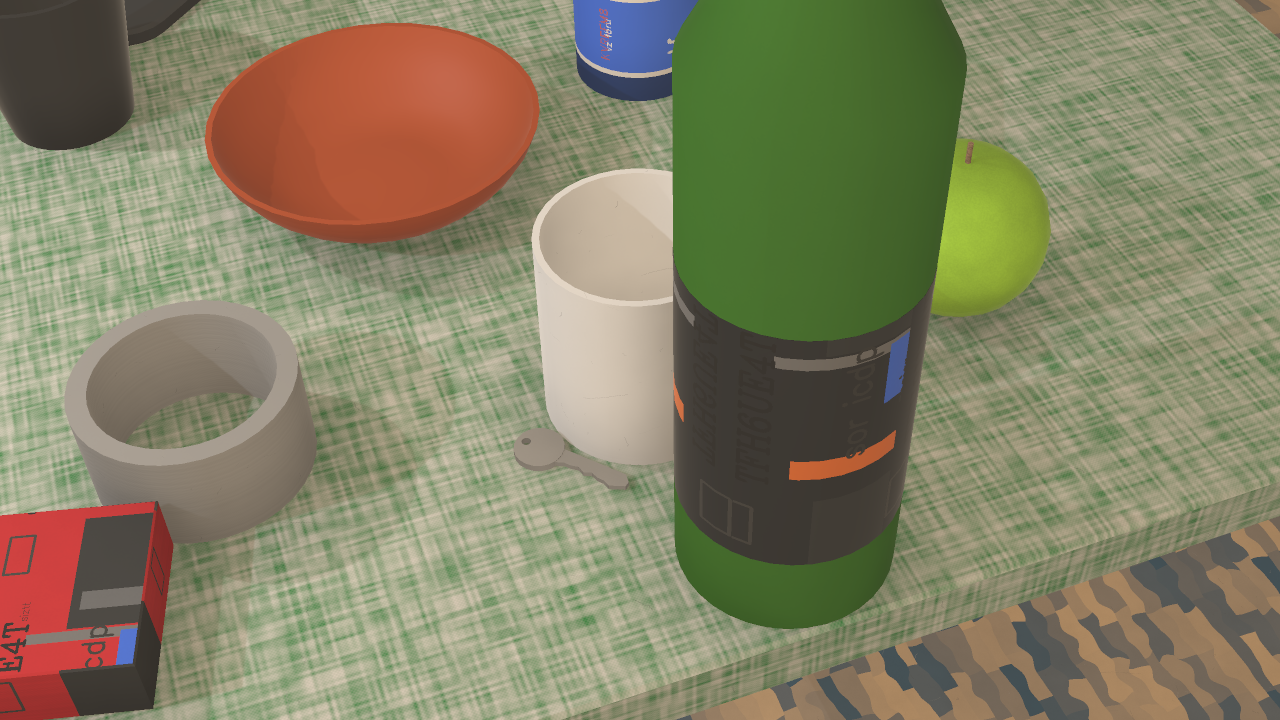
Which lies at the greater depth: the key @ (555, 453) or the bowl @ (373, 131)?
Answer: bowl
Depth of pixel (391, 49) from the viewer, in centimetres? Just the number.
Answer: 84.3
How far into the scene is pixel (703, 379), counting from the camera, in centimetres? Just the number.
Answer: 54.4
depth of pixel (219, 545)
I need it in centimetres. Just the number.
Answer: 65.2
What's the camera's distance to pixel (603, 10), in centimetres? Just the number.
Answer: 82.3
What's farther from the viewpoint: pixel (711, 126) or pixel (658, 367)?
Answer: pixel (658, 367)
